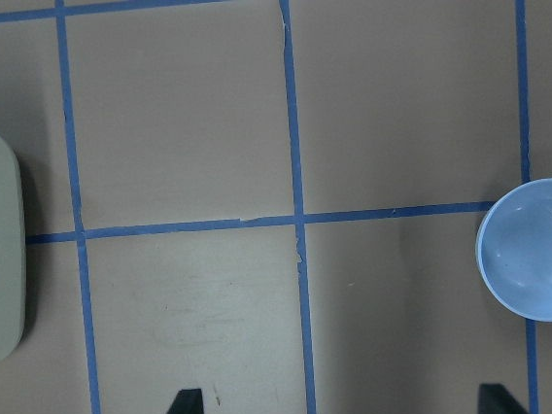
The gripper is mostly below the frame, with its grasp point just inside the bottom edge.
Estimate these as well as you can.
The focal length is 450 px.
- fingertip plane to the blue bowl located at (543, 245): 31 cm
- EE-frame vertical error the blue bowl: 1 cm up
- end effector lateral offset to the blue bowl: 24 cm to the right
